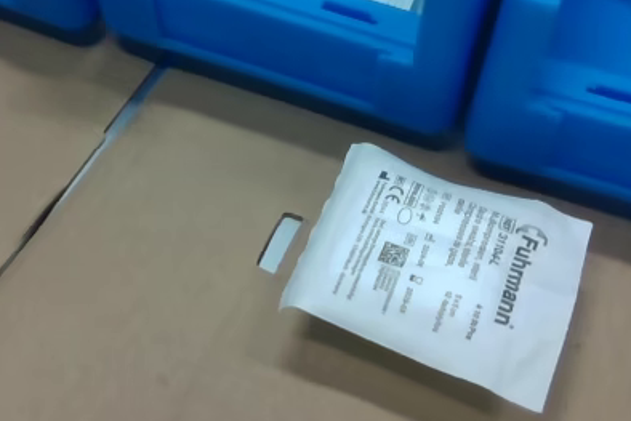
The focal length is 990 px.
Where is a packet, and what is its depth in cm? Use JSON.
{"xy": [442, 269], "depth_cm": 31.5}
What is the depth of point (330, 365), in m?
0.33
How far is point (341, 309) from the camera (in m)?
0.31
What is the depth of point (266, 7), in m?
0.36
